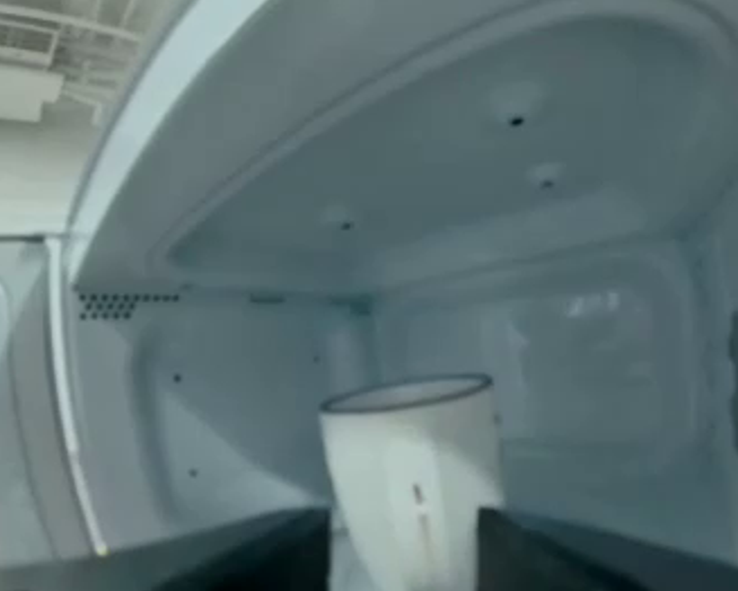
Estimate the true distance between the spot at pixel x=100, y=206 and the white cup at pixel x=409, y=456. (in cm) No need to be exact. Use a full sentence. -> The 3D distance between the spot at pixel x=100, y=206 and the white cup at pixel x=409, y=456 comes to 13 centimeters.
Estimate the true distance between the spot at pixel x=357, y=247 and the spot at pixel x=294, y=398. (in cm) No need to be exact. Use a full sentence. -> The 3D distance between the spot at pixel x=357, y=247 and the spot at pixel x=294, y=398 comes to 13 centimeters.
Estimate the true distance between the spot at pixel x=98, y=156 and the spot at pixel x=156, y=107. (in cm) No need to be exact. Use a full sentence. -> The 3D distance between the spot at pixel x=98, y=156 and the spot at pixel x=156, y=107 comes to 6 centimeters.
